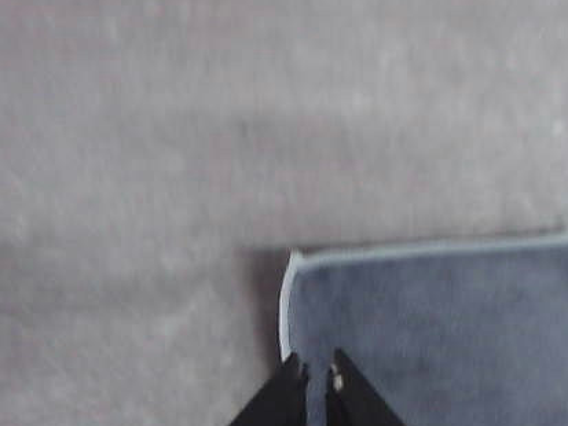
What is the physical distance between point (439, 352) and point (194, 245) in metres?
0.15

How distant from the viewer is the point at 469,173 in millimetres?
420

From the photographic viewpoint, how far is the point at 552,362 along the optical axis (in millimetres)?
381

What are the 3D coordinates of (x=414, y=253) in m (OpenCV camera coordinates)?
(0.079, 0.024, 0.371)

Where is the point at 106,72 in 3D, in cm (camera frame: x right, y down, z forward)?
(-9.3, -7.4, 33.5)

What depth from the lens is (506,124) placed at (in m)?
0.46

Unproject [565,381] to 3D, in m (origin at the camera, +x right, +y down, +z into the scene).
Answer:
(0.174, 0.104, 0.378)

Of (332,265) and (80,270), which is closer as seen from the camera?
(80,270)

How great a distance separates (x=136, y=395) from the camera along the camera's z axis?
276 millimetres

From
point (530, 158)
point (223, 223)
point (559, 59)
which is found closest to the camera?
point (223, 223)

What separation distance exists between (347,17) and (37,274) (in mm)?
268

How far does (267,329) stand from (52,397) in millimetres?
102

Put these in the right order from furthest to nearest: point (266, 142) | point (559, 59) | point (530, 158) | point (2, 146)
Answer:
point (559, 59)
point (530, 158)
point (266, 142)
point (2, 146)

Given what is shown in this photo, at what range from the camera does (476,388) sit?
1.146 ft

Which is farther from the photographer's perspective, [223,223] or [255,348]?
[223,223]

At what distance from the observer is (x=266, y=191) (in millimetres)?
346

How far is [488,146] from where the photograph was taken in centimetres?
43.9

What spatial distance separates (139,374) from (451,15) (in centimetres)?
35.9

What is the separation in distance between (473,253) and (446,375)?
86 millimetres

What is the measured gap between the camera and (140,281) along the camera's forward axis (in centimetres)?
29.7

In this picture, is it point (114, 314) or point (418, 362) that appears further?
point (418, 362)

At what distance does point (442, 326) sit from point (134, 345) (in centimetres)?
17.5

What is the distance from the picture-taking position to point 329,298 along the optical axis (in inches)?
13.15
